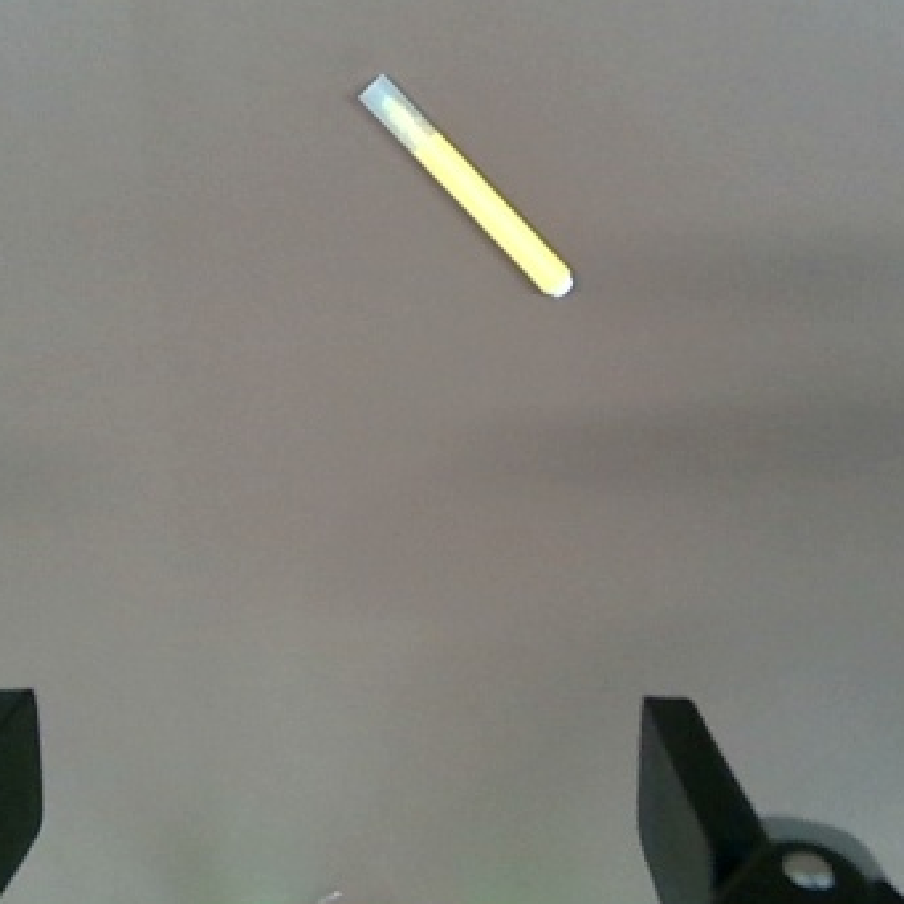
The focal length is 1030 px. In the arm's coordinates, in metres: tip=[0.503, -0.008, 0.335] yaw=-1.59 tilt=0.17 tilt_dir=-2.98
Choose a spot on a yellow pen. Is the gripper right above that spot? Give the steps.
Yellow pen: pixel (385, 99)
Where the gripper would land: (365, 278)
Offset right in the picture ≈ 0.011 m
Offset up in the picture ≈ 0.083 m
Picture right, in the arm's axes = (cos(yaw), sin(yaw)) = (cos(-1.59), sin(-1.59)) = (-0.019, -1.000)
Picture up, in the arm's axes = (-sin(yaw), cos(yaw)) = (1.000, -0.019)
Move = offset right × picture right + offset up × picture up = 0.011 × (-0.019, -1.000) + 0.083 × (1.000, -0.019) = (0.083, -0.013) m
New position = tip + move = (0.503, -0.008) + (0.083, -0.013) = (0.586, -0.021) m
Length of the move = √(0.083² + (-0.013)²) = 0.084 m
Lined up (within 0.02 m)? 0.084 ≥ 0.02, so no
